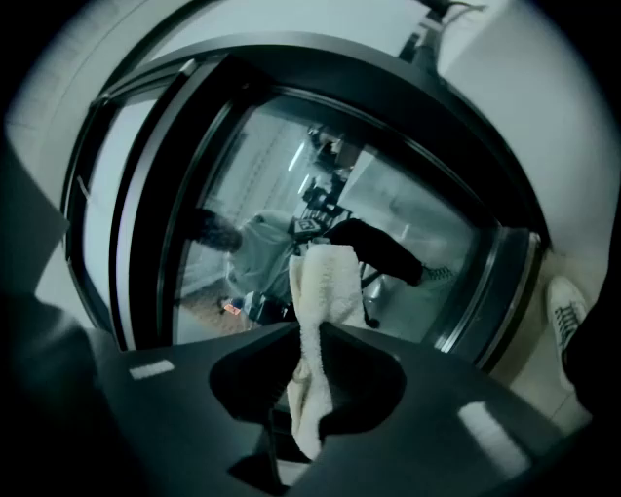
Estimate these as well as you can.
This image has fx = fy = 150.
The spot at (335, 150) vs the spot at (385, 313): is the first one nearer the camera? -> no
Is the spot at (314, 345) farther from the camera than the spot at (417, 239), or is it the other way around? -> Probably the spot at (417, 239).
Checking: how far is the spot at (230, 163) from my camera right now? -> It's 239.4 cm away.
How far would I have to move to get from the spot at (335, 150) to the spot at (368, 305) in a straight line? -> Just about 142.5 cm.
